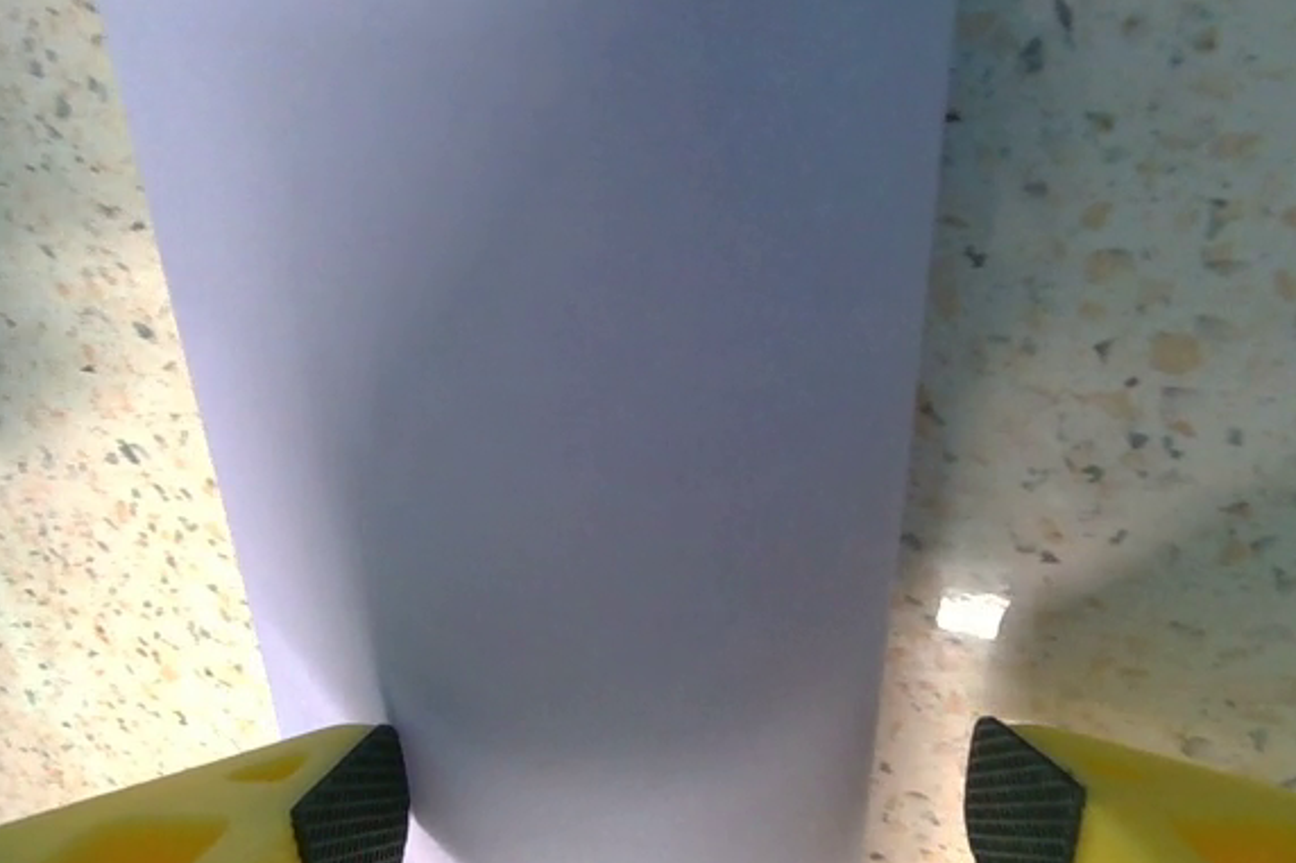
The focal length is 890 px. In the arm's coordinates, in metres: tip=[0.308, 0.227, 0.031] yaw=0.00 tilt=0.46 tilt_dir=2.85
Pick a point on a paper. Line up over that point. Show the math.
Paper: at (535, 386)
Spot straight below the gripper: (687, 768)
Gap right in the picture ~ -0.010 m
Gap up in the picture ~ 0.043 m
Picture right, in the arm's axes = (cos(yaw), sin(yaw)) = (cos(0.00), sin(0.00)) = (1.000, 0.000)
Picture up, in the arm's axes = (-sin(yaw), cos(yaw)) = (0.000, 1.000)
Move = gap right * picture right + gap up * picture up = -0.010 * (1.000, 0.000) + 0.043 * (0.000, 1.000) = (-0.010, 0.043) m
Target = tip + move = (0.308, 0.227) + (-0.010, 0.043) = (0.298, 0.270) m
Length of the move = sqrt((-0.010)**2 + 0.043**2) = 0.044 m
Already lined up (within 0.02 m)? 0.044 >= 0.02, so no
